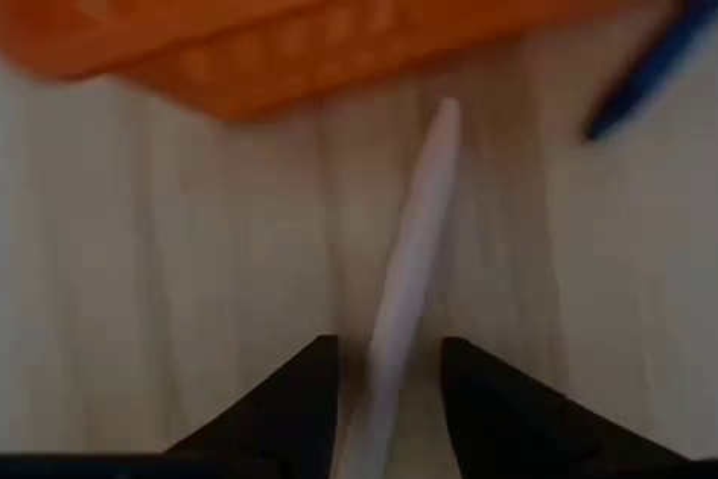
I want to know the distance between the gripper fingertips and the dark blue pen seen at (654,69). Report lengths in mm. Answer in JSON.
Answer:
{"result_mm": 82}
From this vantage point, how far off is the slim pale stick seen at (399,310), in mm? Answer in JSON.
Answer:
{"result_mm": 98}
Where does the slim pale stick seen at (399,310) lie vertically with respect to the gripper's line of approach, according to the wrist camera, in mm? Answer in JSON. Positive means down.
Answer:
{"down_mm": -16}
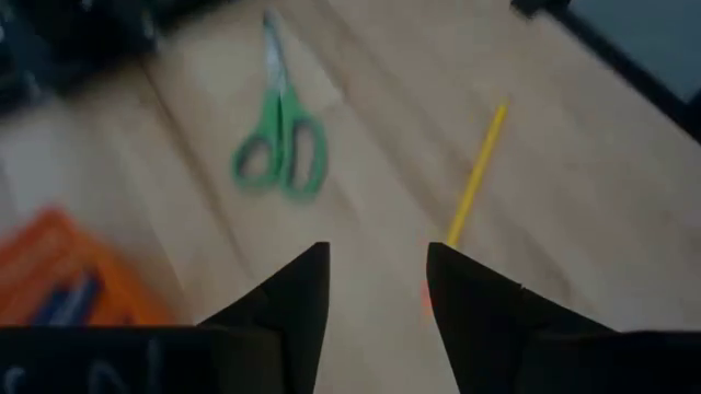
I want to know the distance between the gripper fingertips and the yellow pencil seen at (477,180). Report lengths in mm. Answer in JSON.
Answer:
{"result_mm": 176}
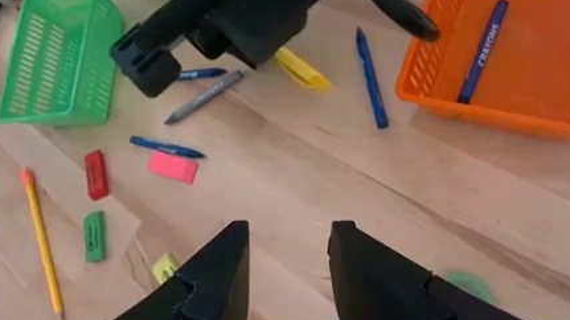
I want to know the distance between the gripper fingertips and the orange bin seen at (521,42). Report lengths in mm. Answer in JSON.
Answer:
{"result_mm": 273}
